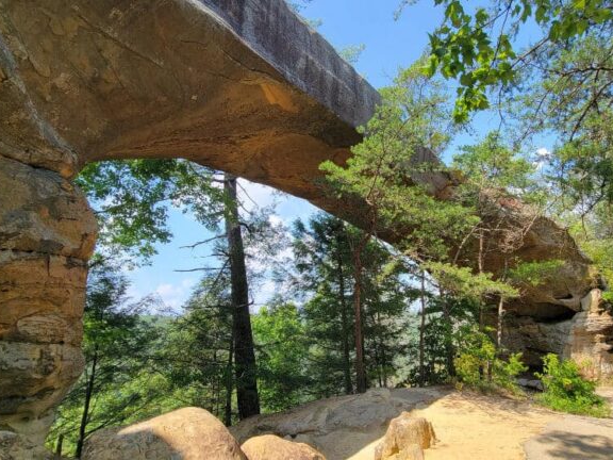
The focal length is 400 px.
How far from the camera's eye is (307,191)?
11467 mm

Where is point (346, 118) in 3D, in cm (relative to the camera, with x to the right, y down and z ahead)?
(90, -244, 869)

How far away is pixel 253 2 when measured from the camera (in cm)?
689

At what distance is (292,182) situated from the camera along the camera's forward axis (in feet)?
36.4

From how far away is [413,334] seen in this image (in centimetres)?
1328

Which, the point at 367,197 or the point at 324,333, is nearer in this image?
the point at 367,197

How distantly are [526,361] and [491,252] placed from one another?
4.93m

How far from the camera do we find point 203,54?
6319 mm

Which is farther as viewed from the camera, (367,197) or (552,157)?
(367,197)

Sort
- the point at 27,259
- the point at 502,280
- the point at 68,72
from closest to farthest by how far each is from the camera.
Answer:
the point at 27,259
the point at 68,72
the point at 502,280

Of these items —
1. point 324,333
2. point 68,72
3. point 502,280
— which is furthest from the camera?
point 324,333

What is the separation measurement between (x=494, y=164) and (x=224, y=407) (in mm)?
10097

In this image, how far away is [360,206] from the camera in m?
10.3

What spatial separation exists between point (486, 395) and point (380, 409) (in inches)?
120

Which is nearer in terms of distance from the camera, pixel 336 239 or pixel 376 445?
pixel 376 445

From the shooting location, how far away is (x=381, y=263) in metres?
12.0

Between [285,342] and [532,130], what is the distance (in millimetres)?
10247

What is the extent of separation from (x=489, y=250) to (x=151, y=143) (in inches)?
360

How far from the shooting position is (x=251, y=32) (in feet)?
22.0

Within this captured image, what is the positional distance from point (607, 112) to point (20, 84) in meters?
7.45

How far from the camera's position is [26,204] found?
4.46 meters

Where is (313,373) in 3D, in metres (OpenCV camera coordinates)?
(0.28, 4.78, 13.32)

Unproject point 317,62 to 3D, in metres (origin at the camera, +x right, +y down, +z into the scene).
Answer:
(0.25, -3.38, 8.02)
